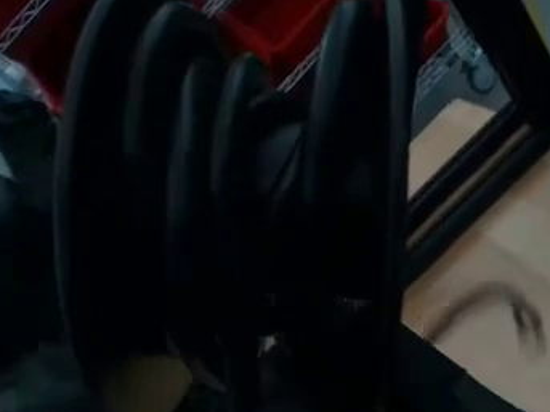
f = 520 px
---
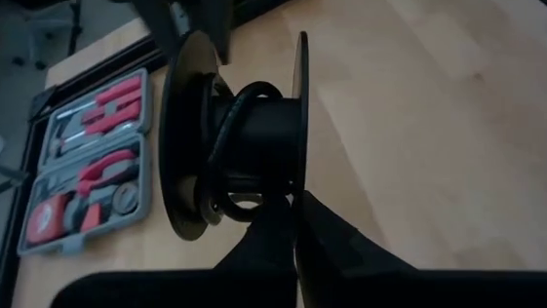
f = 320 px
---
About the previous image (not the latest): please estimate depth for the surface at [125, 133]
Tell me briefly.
It's about 9.4 centimeters away.

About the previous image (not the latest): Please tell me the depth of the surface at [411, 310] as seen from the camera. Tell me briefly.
Around 44.2 centimeters.

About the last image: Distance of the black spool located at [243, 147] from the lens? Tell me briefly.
Around 10.9 centimeters.

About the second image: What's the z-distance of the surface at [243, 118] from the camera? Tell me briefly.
Estimated at 11.0 centimeters.

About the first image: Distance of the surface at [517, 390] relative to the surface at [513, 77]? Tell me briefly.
I get 25.3 centimeters.

